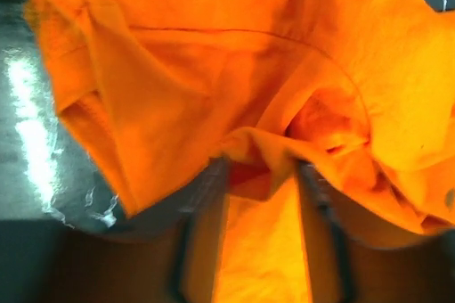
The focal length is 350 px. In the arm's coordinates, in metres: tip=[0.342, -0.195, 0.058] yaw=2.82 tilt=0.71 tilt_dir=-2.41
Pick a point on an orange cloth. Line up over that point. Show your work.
Orange cloth: pixel (200, 37)
Where the gripper would land: (262, 170)
Offset right in the image ≈ -0.018 m
Offset up in the image ≈ 0.054 m
Image right, in the arm's axes = (cos(yaw), sin(yaw)) = (cos(2.82), sin(2.82)) = (-0.949, 0.316)
Image up, in the arm's axes = (-sin(yaw), cos(yaw)) = (-0.316, -0.949)
Move = offset right × image right + offset up × image up = -0.018 × (-0.949, 0.316) + 0.054 × (-0.316, -0.949) = (0.000, -0.057) m
Goal = tip + move = (0.342, -0.195) + (0.000, -0.057) = (0.342, -0.252) m
Distance to move = √(0.000² + (-0.057)²) = 0.057 m
Lined up already (within 0.02 m)? 0.057 ≥ 0.02, so no
